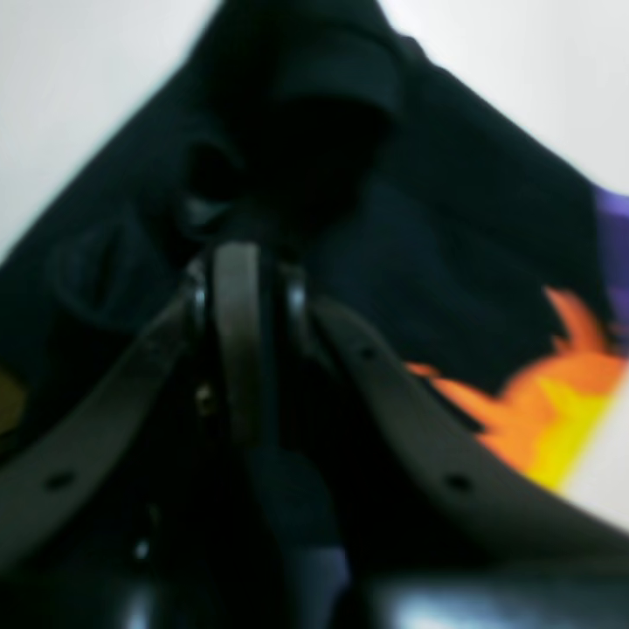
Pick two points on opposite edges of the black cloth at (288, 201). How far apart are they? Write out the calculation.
Physical size ~ 19.3 cm
Edges: (37, 223), (583, 177)
Size in the image = sqrt((583 - 37)**2 + (223 - 177)**2) = 548 px
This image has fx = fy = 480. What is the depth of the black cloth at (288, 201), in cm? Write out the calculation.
Depth = focal length * physical size / size in the image = 480 * 19.3 / 548 = 16.9 cm
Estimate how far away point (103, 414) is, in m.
0.070
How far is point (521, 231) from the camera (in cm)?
17.0
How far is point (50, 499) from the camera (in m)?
0.055
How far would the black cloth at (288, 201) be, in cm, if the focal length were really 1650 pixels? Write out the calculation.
Depth = focal length * physical size / size in the image = 1650 * 19.3 / 548 = 58.1 cm
